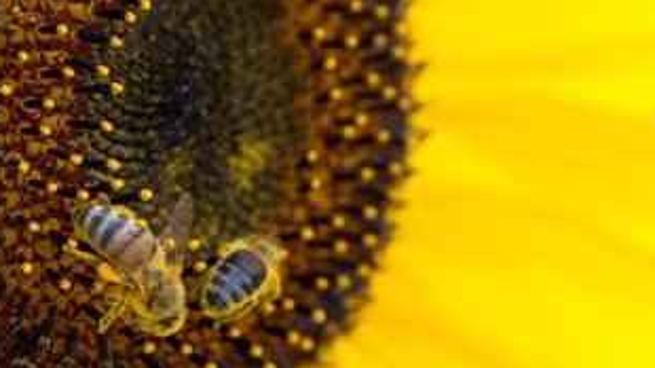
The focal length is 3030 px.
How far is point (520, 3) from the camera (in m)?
0.300
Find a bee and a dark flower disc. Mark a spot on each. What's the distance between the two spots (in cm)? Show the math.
Bee: at (138, 263), depth: about 26.0 cm
Dark flower disc: at (138, 92), depth: about 27.8 cm
Difference across the image: about 1.6 cm
Depth difference = 27.8 - 26.0 = 1.8 cm
Straight-line distance = sqrt(difference across the image^2 + depth difference^2) = sqrt(1.6^2 + 1.8^2) = 2.4 cm
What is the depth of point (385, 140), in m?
0.299
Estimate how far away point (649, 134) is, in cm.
30.3
